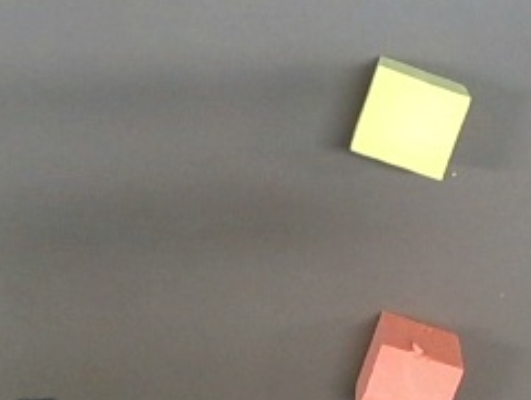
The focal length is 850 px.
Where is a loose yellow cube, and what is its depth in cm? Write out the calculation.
Location: (409, 117)
Edges: (362, 102), (460, 135)
Span in pixels = sqrt((460 - 362)^2 + (135 - 102)^2) = 103 px
True span ≈ 6.6 cm
Depth = focal length * true span / span in pixels = 850 * 6.6 / 103 = 54.5 cm
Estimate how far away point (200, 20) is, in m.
0.596
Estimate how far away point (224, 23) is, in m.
0.596
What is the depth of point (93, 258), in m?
0.627
